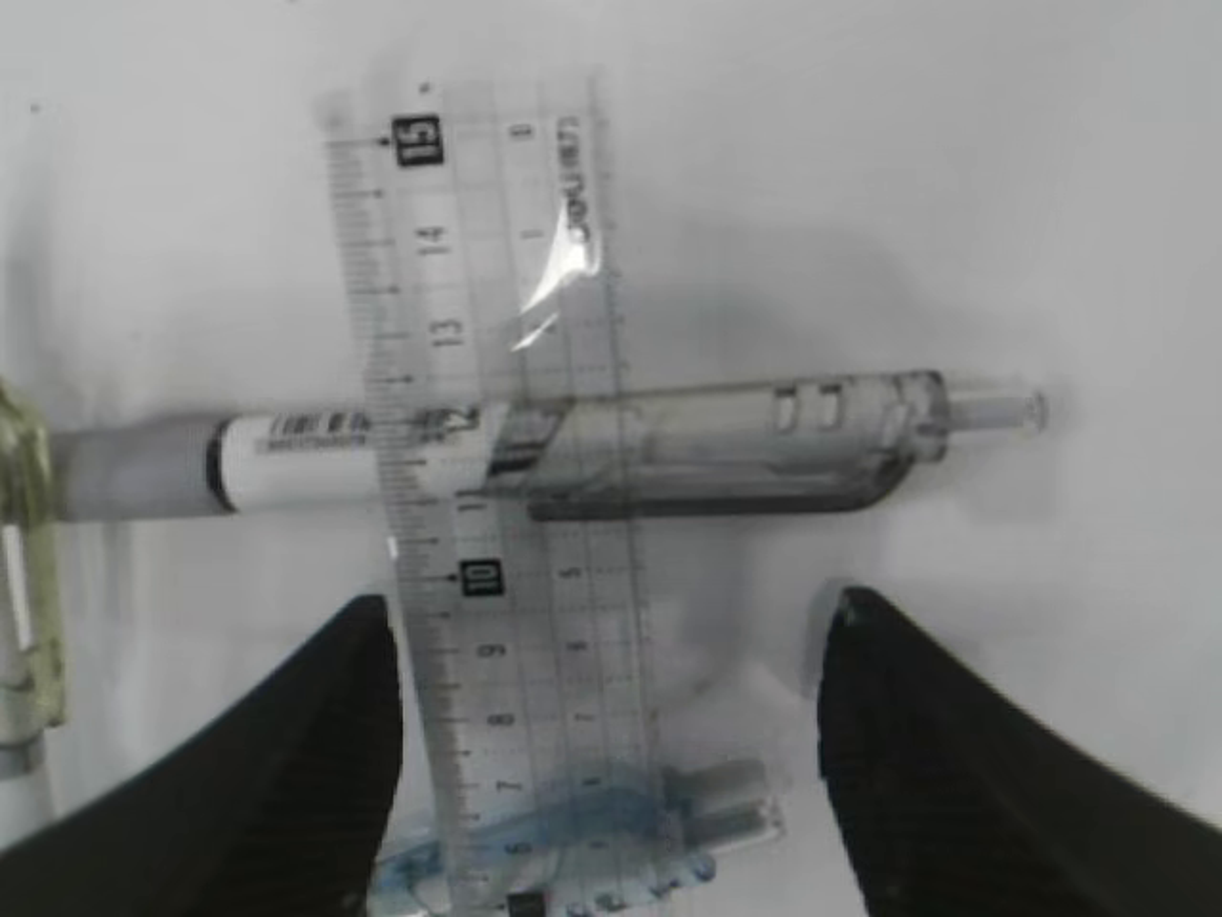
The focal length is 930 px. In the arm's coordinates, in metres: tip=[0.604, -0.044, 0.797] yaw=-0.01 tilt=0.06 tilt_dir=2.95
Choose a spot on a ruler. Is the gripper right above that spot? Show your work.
Ruler: at (501, 497)
Where the gripper would land: (606, 619)
Offset right in the image ~ -0.013 m
Offset up in the image ~ 0.019 m
Image right, in the arm's axes = (cos(yaw), sin(yaw)) = (cos(-0.01), sin(-0.01)) = (1.000, -0.010)
Image up, in the arm's axes = (-sin(yaw), cos(yaw)) = (0.010, 1.000)
Move = offset right * image right + offset up * image up = -0.013 * (1.000, -0.010) + 0.019 * (0.010, 1.000) = (-0.013, 0.019) m
Target = tip + move = (0.604, -0.044) + (-0.013, 0.019) = (0.591, -0.025) m
Distance to move = sqrt((-0.013)**2 + 0.019**2) = 0.023 m
Lined up (within 0.02 m)? 0.023 >= 0.02, so no
